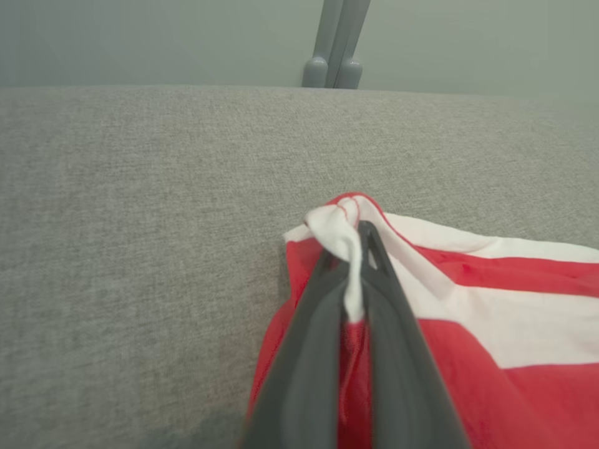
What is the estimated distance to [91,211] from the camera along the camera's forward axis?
4.98 inches

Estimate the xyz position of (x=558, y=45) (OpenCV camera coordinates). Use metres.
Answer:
(0.551, -0.386, 0.559)

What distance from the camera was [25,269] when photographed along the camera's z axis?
0.11m

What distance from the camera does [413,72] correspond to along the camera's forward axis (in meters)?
0.55

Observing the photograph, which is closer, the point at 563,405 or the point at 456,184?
the point at 563,405

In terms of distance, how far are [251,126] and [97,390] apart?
0.14 m

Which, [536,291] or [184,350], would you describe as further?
[536,291]

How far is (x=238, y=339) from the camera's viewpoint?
4.20 inches

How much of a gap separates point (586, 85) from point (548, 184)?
32.27 inches

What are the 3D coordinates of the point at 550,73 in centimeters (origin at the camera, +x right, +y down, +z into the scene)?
(58.6, -35.6, 62.0)

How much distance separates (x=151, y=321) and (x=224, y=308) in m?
0.02

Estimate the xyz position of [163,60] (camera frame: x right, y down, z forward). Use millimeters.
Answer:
(-185, -225, 430)

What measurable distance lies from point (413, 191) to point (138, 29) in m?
0.41

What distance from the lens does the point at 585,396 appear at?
98 mm

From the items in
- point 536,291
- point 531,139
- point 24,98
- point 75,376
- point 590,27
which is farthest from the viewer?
point 590,27

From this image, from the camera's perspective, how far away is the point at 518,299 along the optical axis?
4.83 inches

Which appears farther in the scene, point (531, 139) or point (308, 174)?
point (531, 139)

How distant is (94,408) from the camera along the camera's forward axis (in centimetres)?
9.1

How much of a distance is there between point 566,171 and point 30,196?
12.73 inches

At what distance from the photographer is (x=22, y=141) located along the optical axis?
143 mm

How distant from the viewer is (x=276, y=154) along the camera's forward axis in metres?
0.16

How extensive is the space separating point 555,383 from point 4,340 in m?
0.18

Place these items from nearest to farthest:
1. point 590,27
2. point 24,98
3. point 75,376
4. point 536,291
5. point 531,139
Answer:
point 75,376 → point 536,291 → point 24,98 → point 531,139 → point 590,27
